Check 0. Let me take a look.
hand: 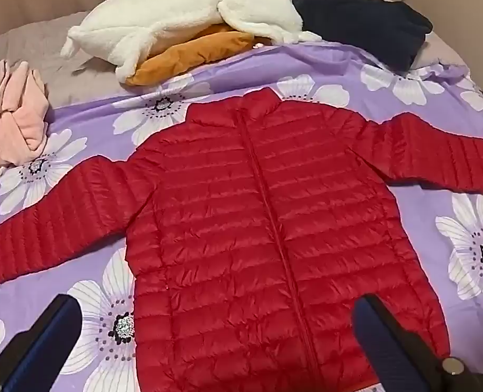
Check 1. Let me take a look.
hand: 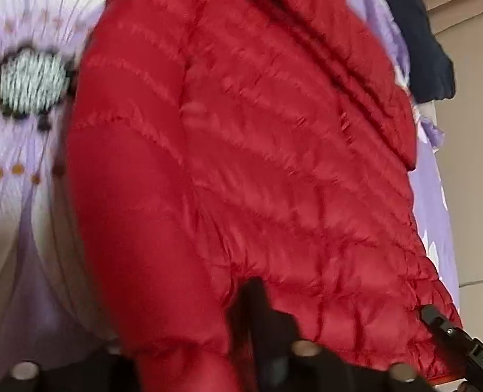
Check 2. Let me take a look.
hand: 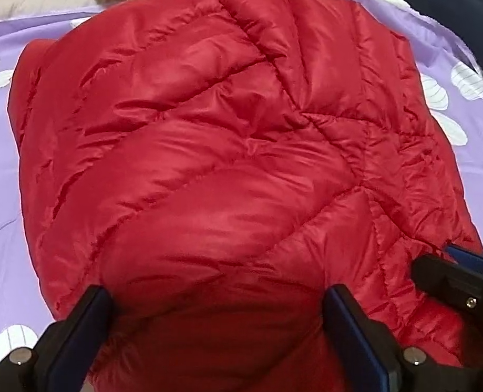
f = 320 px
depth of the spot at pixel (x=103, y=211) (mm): 105
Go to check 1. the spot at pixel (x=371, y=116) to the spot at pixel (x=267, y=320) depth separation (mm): 232
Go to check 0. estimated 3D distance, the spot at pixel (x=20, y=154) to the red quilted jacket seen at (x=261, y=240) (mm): 582
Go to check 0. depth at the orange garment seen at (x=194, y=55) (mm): 658
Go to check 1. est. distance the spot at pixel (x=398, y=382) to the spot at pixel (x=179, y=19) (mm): 191
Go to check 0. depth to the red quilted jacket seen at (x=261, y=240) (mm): 435
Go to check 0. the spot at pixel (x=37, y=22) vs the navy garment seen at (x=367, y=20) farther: spot at pixel (x=37, y=22)
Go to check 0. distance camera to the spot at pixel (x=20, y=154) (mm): 620
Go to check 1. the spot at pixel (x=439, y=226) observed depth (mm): 594
